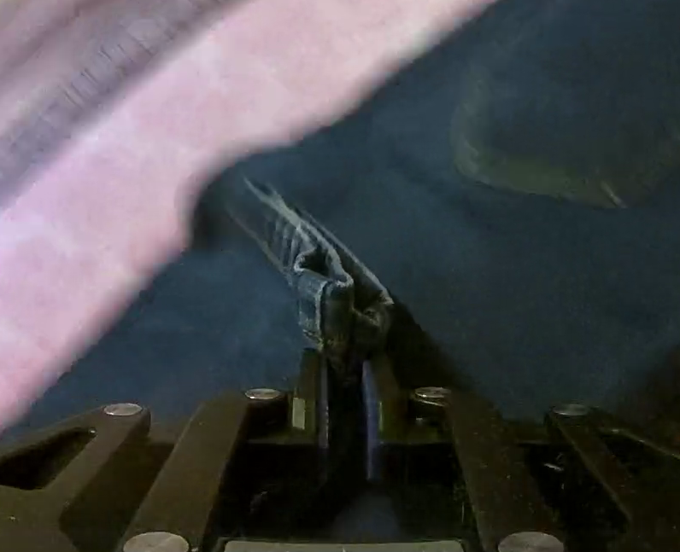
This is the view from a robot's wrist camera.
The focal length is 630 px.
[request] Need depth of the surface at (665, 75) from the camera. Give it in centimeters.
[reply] 19.3 cm
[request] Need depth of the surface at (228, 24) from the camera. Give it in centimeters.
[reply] 69.6 cm
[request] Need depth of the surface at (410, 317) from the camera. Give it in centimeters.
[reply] 19.8 cm
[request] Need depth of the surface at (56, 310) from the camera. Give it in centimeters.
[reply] 42.9 cm
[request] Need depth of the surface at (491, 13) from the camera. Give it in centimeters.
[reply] 28.3 cm
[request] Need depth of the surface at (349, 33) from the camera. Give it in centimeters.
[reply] 46.7 cm
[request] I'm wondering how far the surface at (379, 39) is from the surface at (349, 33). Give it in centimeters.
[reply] 4.8 cm
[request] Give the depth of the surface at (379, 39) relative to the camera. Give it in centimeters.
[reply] 42.9 cm
